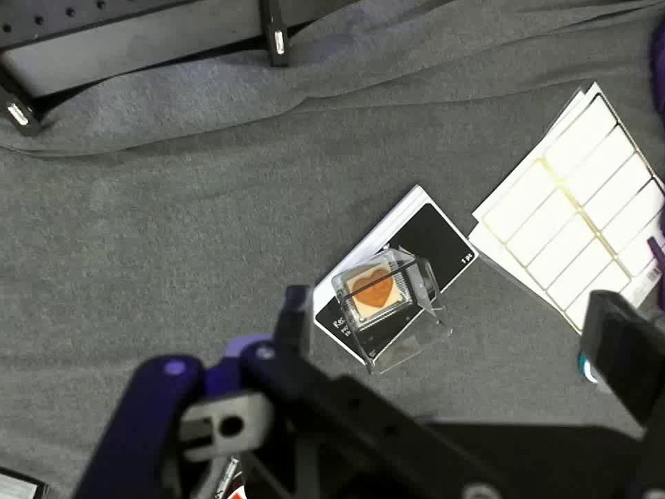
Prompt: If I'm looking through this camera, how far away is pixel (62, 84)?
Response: 45.8 cm

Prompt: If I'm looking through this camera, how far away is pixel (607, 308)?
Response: 14.4 cm

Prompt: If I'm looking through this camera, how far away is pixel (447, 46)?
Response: 52.7 cm

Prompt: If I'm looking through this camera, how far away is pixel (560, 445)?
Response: 8.8 cm

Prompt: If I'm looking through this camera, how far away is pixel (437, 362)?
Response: 66.8 cm

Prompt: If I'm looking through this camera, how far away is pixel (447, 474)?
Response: 7.1 cm

